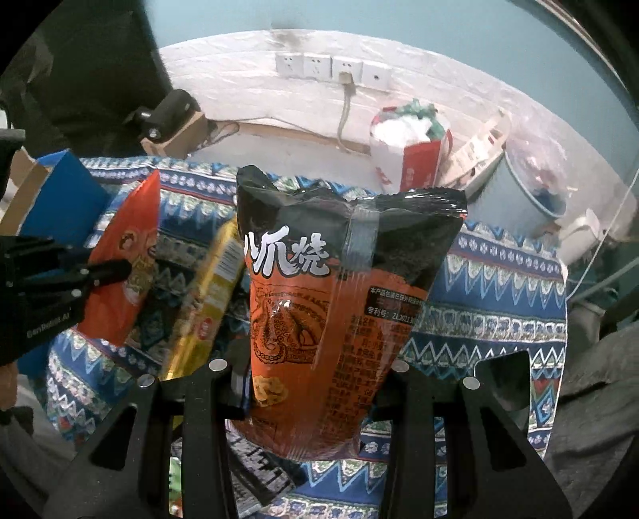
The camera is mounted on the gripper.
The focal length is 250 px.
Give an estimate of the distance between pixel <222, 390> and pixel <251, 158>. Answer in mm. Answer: My estimate is 829 mm.
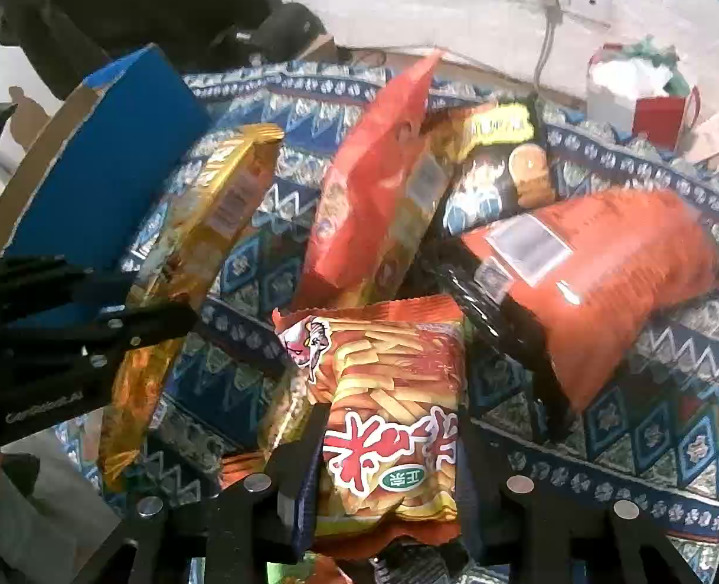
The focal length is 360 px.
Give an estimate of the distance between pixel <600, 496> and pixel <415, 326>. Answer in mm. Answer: My estimate is 150 mm.
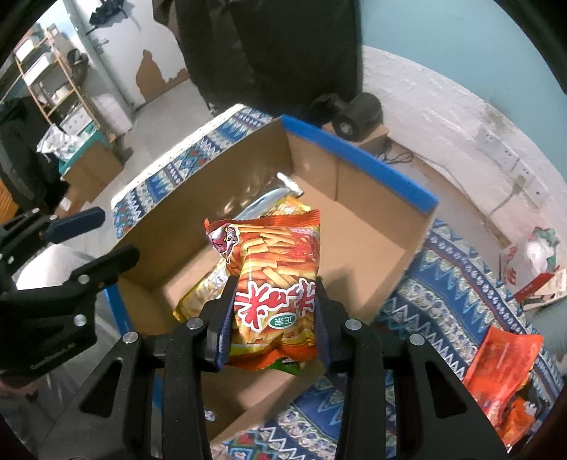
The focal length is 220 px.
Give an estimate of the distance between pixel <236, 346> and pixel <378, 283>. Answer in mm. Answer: My estimate is 209 mm.
